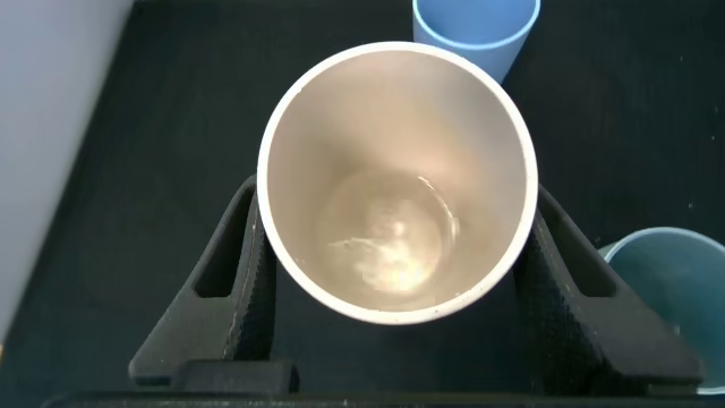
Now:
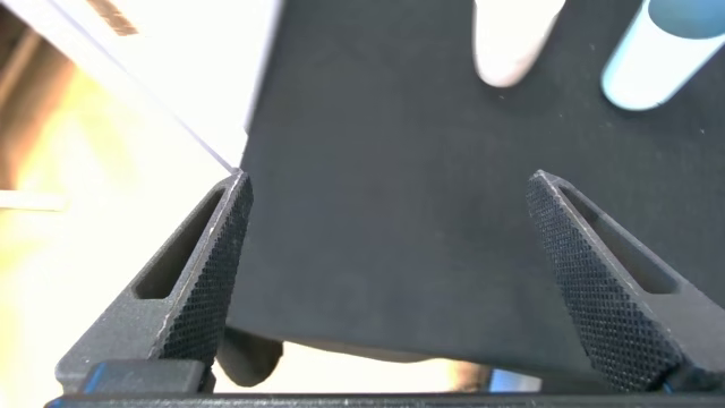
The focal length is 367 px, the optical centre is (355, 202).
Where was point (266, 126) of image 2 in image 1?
[39, 331]
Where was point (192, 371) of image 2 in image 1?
on the gripper
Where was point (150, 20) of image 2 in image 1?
out of view
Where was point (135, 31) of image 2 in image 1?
out of view
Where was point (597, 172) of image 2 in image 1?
out of view
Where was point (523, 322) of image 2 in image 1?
out of view
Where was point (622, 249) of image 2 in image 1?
on the gripper
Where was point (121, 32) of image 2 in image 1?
out of view
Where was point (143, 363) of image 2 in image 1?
on the gripper
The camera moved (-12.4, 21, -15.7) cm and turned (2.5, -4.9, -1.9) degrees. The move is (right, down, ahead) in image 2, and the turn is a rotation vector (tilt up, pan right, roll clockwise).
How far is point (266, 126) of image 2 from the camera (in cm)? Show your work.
Match in image 1: (39, 331)
Lens distortion: small
With the camera's turn undone = (39, 331) rotated by (-2.5, 4.9, 1.9) degrees = (82, 330)
Parallax in y = 330 - 126 = 204 px
Pixels from centre = 330 - 202 = 128 px
Depth = (focal length * move down - pixels from centre * move ahead) / parallax = (367 * 21 - 128 * (-15.7)) / 204 = (7707 - (-2009.6)) / 204 = 9716.6 / 204 = 47.6 cm
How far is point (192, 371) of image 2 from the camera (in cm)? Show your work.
Match in image 1: it moves with the camera, so can't triangulate
Depth: about 6.4 cm
